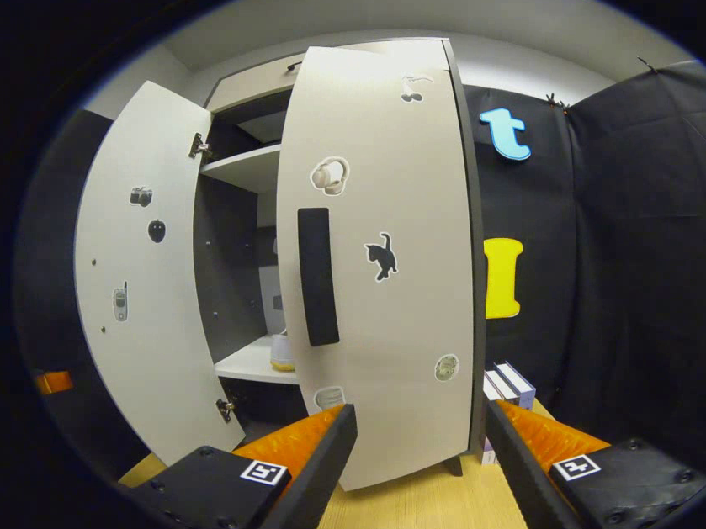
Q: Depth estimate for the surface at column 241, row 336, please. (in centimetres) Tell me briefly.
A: 58.7cm.
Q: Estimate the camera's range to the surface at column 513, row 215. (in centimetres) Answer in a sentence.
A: I'd say 78.8cm.
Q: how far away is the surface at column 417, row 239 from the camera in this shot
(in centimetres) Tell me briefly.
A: Roughly 32.4cm from the viewpoint.
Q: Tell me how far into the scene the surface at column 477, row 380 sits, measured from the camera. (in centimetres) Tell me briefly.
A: Close to 34.6cm.
